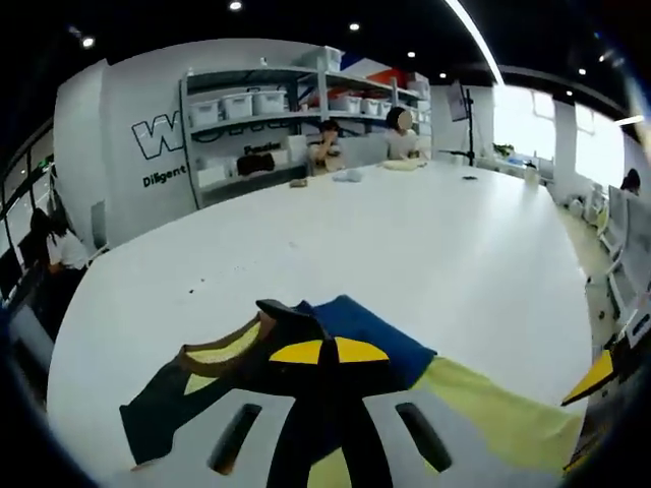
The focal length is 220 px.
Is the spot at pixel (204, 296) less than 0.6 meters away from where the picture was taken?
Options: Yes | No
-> Yes
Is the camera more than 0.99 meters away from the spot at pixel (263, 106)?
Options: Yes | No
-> Yes
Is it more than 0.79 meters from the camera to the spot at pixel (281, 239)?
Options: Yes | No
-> No
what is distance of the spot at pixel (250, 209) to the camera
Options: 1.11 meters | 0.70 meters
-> 0.70 meters
